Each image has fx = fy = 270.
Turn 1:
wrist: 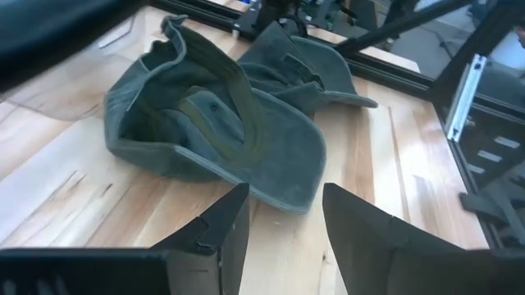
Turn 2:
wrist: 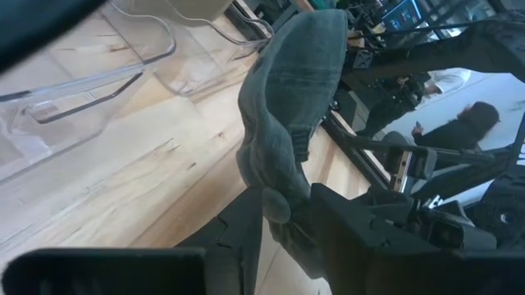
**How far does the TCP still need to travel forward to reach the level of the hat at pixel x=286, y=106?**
Around 0.060 m.

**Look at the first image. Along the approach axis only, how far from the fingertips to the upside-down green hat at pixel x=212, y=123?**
Around 0.208 m.

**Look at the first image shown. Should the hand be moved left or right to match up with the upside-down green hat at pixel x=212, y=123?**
Left.

